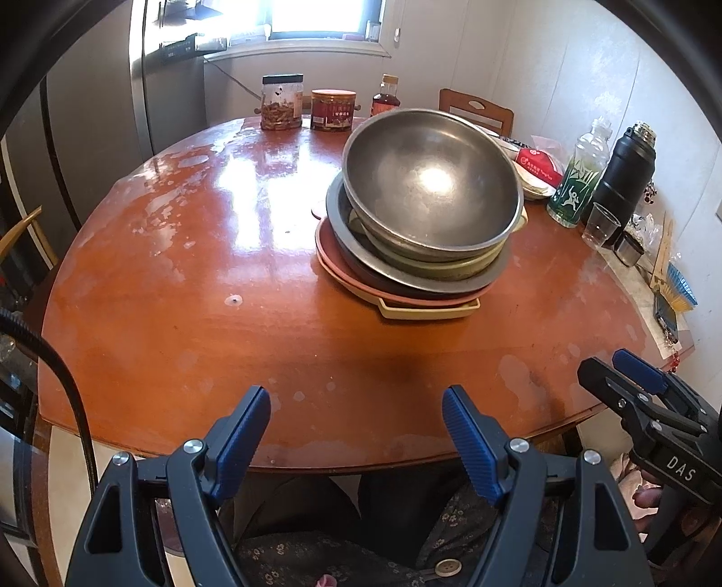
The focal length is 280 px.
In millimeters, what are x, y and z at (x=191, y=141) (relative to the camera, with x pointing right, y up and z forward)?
(-388, 404, 462)

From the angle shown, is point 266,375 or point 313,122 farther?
point 313,122

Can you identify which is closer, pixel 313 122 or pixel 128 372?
pixel 128 372

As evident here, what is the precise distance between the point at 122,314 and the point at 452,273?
0.862ft

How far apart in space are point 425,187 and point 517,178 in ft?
0.21

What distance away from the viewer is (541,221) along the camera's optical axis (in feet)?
1.23

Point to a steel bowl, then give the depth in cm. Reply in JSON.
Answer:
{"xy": [431, 181], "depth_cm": 16.4}

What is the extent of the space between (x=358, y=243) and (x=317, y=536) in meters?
0.28

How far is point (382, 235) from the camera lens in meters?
0.15

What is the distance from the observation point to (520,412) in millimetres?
168

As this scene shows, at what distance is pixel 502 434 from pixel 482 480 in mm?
17

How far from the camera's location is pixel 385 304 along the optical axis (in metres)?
0.18

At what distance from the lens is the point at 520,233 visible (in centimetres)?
32.9

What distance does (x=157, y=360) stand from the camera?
158 millimetres

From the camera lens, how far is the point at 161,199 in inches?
11.34

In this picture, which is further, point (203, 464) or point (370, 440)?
point (370, 440)

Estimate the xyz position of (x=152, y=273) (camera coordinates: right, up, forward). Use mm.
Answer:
(-194, 39, 206)

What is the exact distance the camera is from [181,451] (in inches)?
2.55
